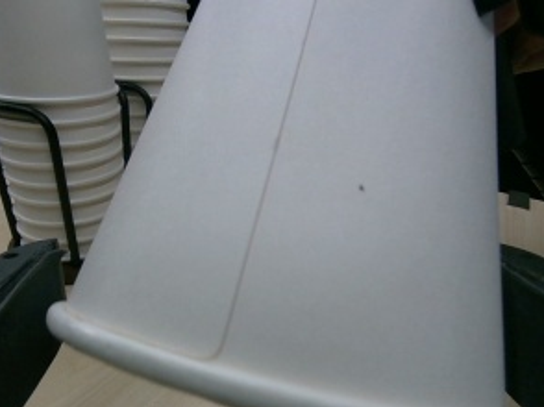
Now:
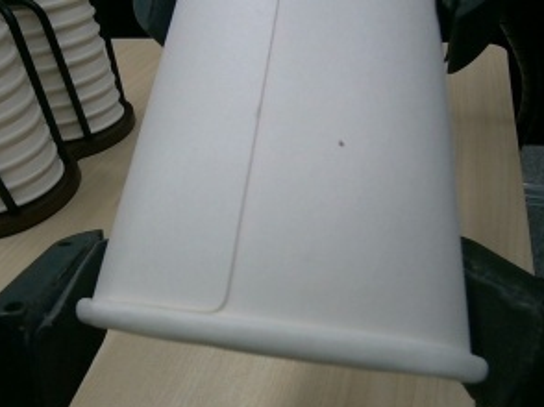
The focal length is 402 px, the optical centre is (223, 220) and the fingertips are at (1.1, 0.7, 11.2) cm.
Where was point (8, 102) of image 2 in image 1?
[102, 168]
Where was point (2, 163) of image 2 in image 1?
[80, 219]
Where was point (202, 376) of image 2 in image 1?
out of view
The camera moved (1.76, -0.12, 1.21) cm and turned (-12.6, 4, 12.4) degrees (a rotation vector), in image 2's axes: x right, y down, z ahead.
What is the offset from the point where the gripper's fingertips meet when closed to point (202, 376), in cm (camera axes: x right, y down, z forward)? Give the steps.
Match in image 1: out of view, so can't triangulate
Depth by eye ≈ 18.2 cm
Right of the camera = (x - centre x) * depth / focal length = (202 - 223) * 18.2 / 402 = -1.0 cm
Down from the camera = (y - centre y) * depth / focal length = (376 - 220) * 18.2 / 402 = 7.1 cm
From the fingertips = (right, down, depth) - fingertips = (-1.0, 7.1, 18.2) - (1.1, 0.7, 11.2) = (-2.1, 6.4, 7.0) cm
Would closing now pinch that exact spot? no
